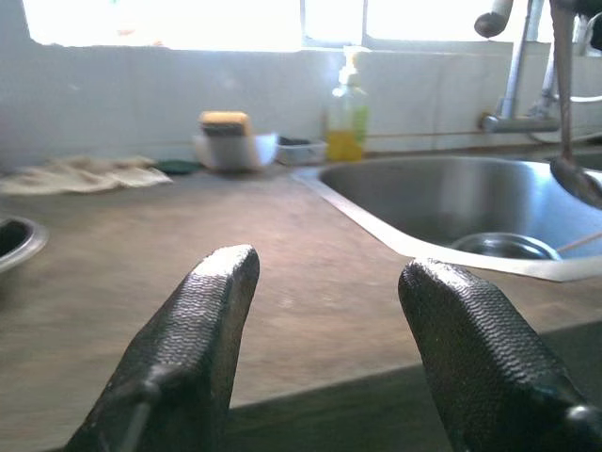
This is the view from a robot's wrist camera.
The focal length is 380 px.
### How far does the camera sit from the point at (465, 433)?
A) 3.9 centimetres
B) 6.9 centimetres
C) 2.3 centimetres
B) 6.9 centimetres

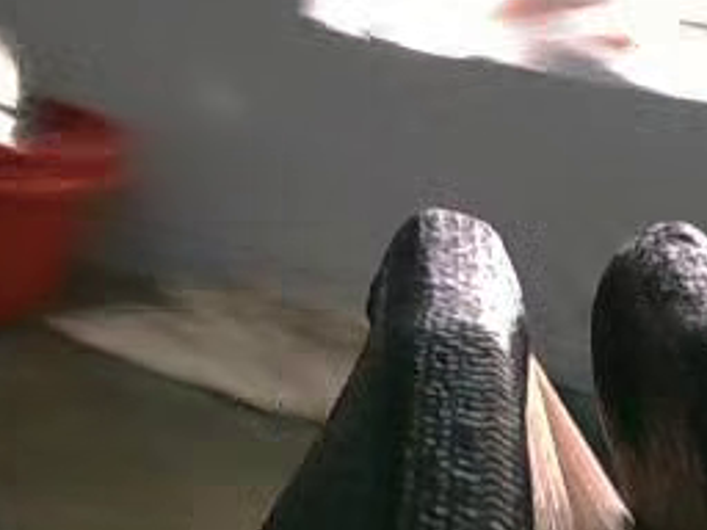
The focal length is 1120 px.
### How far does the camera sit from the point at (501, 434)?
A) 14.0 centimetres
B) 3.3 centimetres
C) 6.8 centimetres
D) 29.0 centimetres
C) 6.8 centimetres

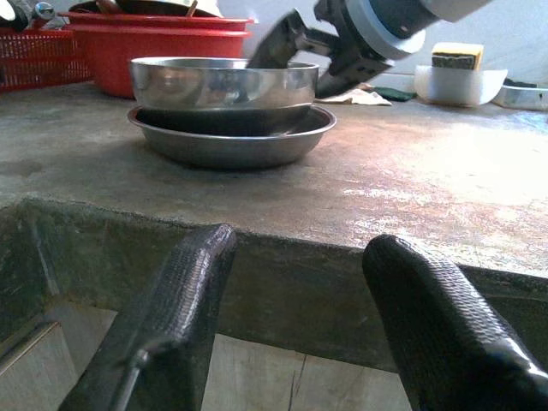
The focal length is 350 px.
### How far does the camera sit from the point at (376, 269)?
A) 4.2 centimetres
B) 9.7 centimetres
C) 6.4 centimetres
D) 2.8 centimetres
B) 9.7 centimetres

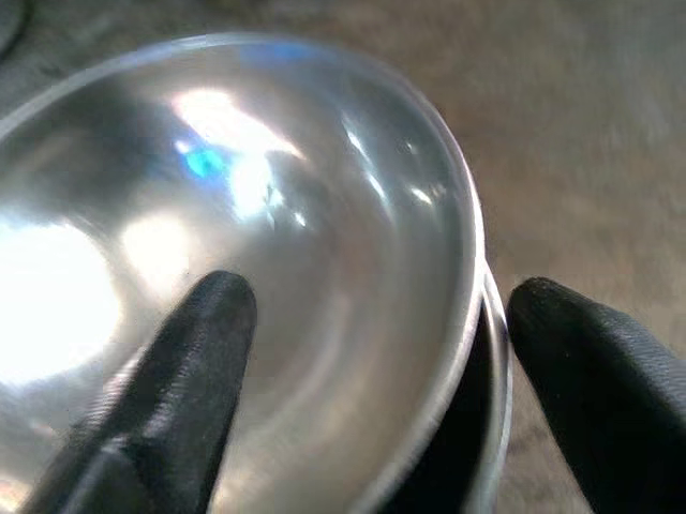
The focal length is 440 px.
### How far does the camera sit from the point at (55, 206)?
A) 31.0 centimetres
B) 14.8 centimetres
B) 14.8 centimetres

